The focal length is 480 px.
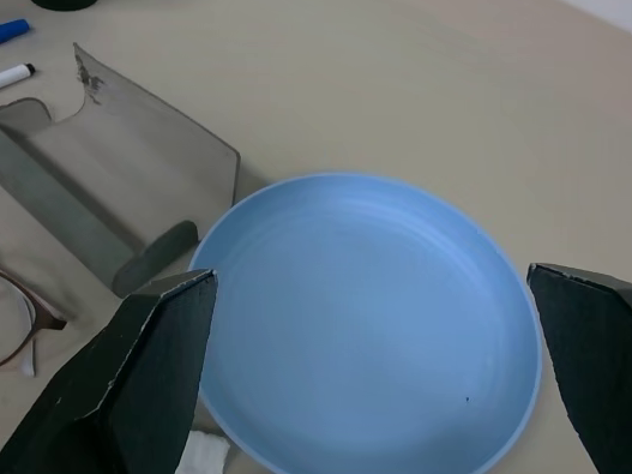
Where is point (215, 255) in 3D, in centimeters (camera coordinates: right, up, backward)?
(-5.6, -1.0, -26.5)

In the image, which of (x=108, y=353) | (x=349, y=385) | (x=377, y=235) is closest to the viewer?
(x=108, y=353)

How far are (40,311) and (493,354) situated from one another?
0.777 ft

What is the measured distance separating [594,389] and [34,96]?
1.257ft

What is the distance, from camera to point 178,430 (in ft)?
0.264

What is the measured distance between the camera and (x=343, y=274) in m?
0.289

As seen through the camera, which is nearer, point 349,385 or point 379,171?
point 349,385

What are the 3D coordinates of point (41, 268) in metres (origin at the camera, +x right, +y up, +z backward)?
(-0.150, -0.017, -0.257)

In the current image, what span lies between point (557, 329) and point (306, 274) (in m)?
0.200

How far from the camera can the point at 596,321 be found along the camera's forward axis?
79 millimetres

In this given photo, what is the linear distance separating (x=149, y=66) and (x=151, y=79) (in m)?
0.018

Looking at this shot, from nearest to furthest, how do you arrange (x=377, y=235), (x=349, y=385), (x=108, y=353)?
(x=108, y=353), (x=349, y=385), (x=377, y=235)

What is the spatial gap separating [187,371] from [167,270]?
195mm

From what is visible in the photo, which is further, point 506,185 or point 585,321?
point 506,185

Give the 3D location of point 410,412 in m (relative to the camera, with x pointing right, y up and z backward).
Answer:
(0.048, -0.089, -0.241)

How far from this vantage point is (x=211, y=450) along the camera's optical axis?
209mm

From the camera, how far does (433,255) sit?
30.0 centimetres

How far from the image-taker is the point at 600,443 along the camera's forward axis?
0.078 m

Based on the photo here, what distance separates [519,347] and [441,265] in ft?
0.218

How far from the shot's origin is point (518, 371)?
0.809 feet

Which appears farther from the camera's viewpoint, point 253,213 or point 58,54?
point 58,54

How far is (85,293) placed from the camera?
0.252 meters

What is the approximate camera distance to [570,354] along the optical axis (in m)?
0.087
